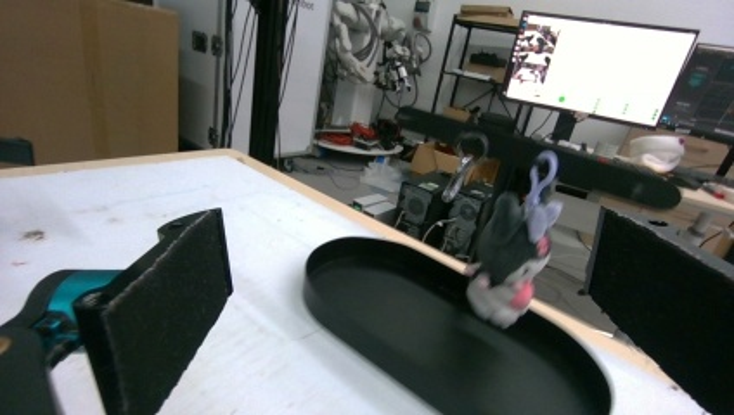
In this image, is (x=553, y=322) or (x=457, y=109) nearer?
(x=553, y=322)

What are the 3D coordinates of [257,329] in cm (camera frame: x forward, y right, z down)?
(32.8, -9.7, 10.7)

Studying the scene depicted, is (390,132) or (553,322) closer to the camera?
(553,322)

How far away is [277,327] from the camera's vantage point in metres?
0.334

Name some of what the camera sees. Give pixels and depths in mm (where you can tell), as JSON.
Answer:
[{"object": "unused silver clip", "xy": [463, 163]}, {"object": "black oval tray", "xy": [362, 346], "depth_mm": 316}, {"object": "small grey plush keychain", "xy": [509, 260], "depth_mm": 310}, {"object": "black bar rack", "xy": [606, 178], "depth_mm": 286}]

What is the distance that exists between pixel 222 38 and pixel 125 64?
20.62 inches

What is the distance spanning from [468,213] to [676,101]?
910 mm

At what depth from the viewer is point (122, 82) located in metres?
1.675

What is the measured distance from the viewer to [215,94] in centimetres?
209.5

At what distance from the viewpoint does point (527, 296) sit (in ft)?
1.067

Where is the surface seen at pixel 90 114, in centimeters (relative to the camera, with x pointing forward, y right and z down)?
(164.0, -121.6, -40.4)

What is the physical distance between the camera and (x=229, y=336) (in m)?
0.316

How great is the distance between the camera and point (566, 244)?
7.744 ft

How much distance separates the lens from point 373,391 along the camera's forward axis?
0.290 m

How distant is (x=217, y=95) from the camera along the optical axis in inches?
82.22

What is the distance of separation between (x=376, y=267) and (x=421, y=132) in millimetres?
172

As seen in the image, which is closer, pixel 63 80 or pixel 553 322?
pixel 553 322

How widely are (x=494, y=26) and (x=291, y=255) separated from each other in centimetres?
294.2
